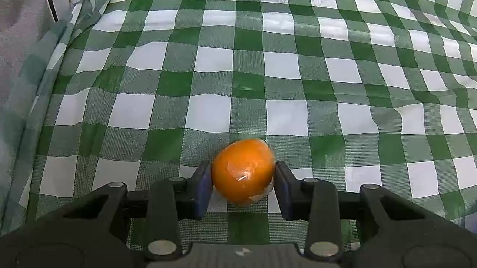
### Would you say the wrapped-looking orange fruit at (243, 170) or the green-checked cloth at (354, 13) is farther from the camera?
The green-checked cloth

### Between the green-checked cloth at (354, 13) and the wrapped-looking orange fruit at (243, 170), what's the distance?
Approx. 25.3 centimeters

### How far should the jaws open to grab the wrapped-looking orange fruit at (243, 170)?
Approx. 3.6 centimeters

